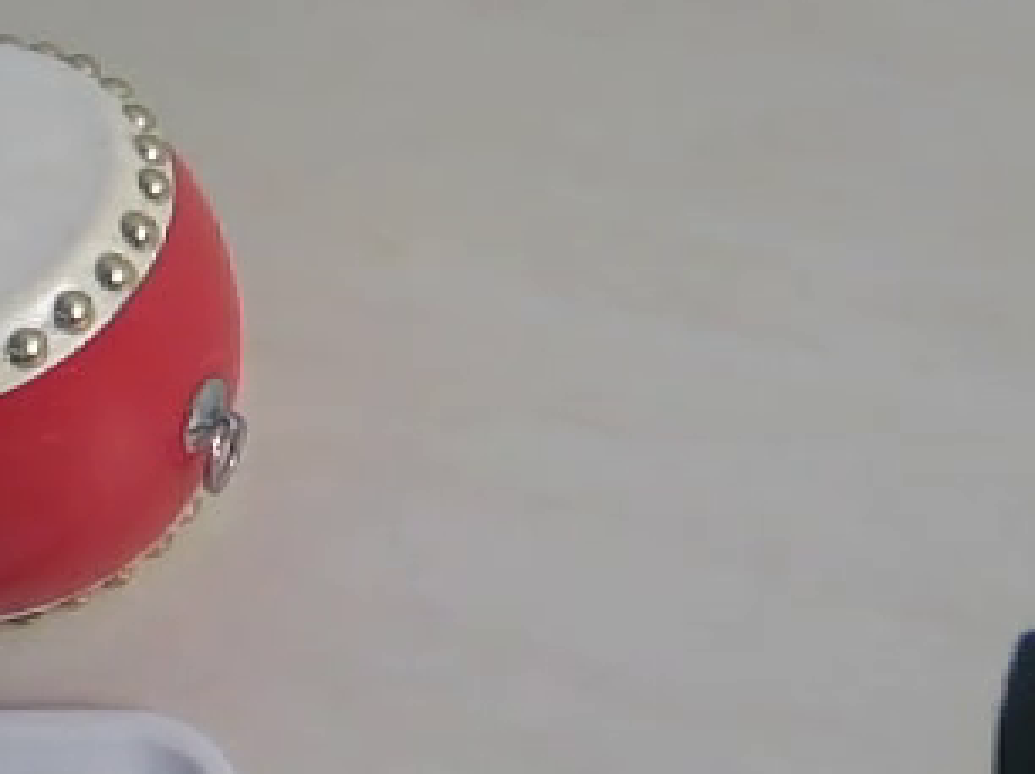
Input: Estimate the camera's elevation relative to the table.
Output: about 370 mm
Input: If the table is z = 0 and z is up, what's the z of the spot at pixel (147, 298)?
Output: about 90 mm
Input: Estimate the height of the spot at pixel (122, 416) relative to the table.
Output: about 72 mm
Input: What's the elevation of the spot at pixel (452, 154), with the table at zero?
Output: about 0 mm
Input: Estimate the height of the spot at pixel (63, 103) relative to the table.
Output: about 107 mm
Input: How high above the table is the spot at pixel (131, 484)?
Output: about 50 mm
